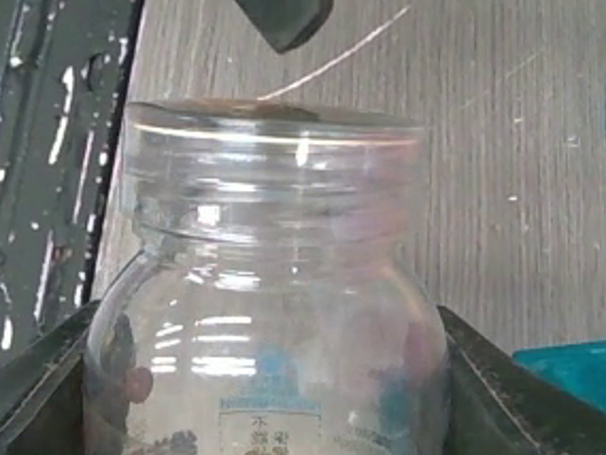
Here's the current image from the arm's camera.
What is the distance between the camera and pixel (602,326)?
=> I'd estimate 12.3 inches.
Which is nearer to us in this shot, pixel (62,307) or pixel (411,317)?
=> Pixel (411,317) is in front.
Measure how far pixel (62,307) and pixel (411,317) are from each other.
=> Around 10.8 inches, point to point.
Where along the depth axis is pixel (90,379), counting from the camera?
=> The depth is 4.2 inches.
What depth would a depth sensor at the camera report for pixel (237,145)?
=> That's 3.6 inches.
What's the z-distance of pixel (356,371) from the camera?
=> Around 3.8 inches.
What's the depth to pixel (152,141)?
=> Depth: 3.8 inches.
